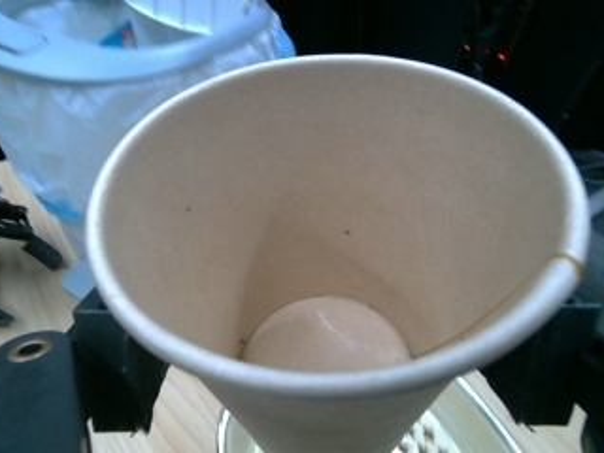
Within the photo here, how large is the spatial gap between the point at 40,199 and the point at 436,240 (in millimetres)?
325

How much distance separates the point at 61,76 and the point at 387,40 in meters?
1.597

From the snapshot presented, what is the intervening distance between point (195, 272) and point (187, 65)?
0.629 feet

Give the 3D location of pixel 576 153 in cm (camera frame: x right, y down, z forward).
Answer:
(120.7, -32.0, 186.2)

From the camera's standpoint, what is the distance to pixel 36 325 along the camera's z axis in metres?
0.374

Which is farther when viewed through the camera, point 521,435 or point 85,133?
point 521,435

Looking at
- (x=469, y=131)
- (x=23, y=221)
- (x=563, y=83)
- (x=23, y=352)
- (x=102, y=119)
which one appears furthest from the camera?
(x=563, y=83)

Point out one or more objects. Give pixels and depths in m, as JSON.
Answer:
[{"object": "cup", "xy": [335, 248], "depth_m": 0.137}]

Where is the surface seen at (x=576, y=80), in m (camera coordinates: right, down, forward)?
(0.953, -0.509, 1.468)

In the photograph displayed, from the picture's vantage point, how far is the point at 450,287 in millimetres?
101

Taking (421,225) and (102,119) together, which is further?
(102,119)

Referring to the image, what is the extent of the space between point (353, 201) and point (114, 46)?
0.345 meters

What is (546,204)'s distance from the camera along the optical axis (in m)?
0.067

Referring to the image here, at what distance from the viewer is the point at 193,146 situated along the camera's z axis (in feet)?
0.288

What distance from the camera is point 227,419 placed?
20.7cm

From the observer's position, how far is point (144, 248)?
7.7 centimetres

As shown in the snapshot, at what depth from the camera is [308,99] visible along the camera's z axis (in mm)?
95

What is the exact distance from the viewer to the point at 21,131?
26.8 cm
